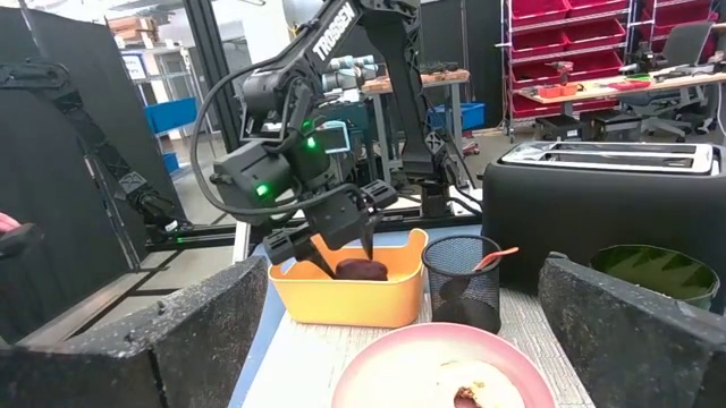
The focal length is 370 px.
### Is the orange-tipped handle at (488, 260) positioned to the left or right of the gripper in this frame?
right

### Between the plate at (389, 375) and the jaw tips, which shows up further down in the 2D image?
the plate at (389, 375)

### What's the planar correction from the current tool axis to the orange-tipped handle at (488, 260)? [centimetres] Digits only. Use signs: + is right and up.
[12.2, -13.6]

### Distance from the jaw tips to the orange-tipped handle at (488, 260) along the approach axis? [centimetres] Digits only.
25.1

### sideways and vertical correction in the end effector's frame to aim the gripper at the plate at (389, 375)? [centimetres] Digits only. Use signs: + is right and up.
[1.4, -23.7]

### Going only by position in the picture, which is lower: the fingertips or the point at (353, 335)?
the point at (353, 335)

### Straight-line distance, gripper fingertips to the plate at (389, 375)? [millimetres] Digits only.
304

